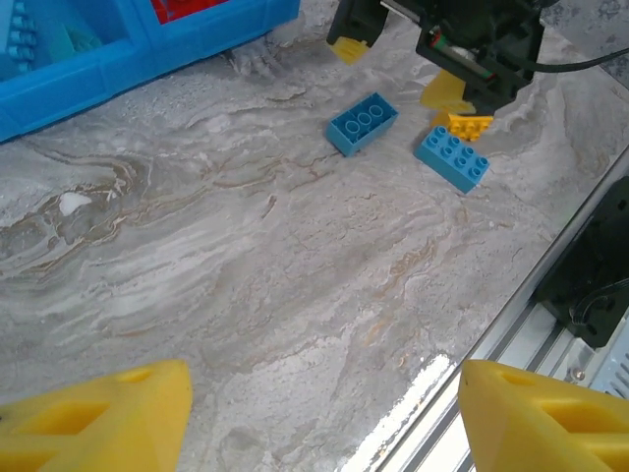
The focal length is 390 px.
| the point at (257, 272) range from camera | 0.297 metres. |
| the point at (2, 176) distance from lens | 0.286 metres. |
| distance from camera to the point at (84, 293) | 0.267 metres. |
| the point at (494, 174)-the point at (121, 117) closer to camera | The point at (121, 117). |
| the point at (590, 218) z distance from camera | 0.381 metres. |
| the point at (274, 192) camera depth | 0.327 metres. |
